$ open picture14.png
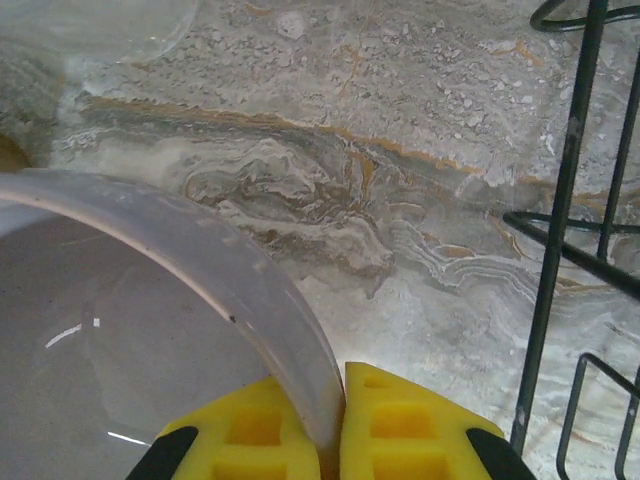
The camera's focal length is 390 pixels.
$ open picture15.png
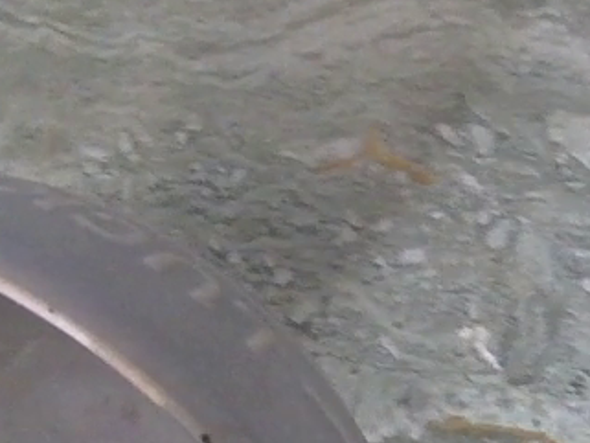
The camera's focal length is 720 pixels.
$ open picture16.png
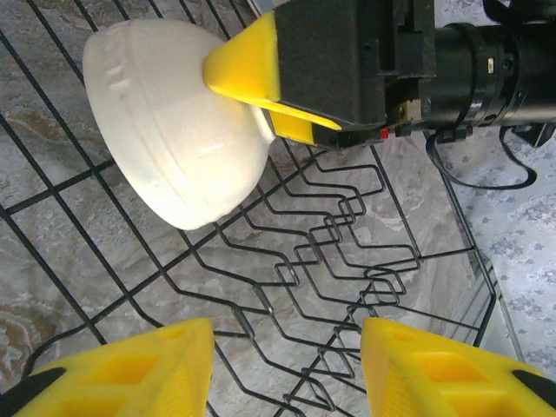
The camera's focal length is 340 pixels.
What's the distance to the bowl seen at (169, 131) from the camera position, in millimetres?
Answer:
Around 143 millimeters.
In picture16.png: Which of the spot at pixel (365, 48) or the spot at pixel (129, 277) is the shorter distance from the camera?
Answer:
The spot at pixel (365, 48), I think.
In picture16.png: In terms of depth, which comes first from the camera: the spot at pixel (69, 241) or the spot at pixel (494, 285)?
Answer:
It looks like the spot at pixel (69, 241) is nearer.
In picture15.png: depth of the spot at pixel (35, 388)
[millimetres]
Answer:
I'd say 117 millimeters.
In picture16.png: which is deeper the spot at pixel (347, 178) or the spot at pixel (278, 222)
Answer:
The spot at pixel (347, 178) is the more distant one.
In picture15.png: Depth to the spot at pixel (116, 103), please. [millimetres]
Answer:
I'd say 139 millimeters.
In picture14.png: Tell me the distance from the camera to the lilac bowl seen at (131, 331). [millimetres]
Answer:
It's about 116 millimeters away.
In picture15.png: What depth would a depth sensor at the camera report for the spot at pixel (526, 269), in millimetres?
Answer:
Approximately 124 millimeters.
